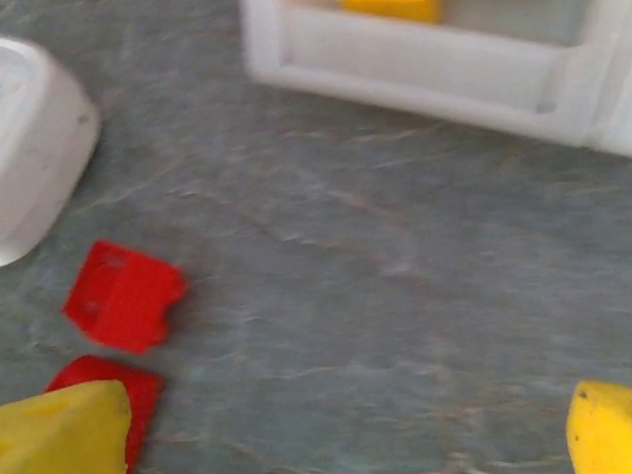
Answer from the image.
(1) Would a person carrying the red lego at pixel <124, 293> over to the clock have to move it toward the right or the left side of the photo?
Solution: left
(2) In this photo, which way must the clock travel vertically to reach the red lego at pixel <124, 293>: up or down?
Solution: down
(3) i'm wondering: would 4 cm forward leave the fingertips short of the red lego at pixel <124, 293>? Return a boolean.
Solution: True
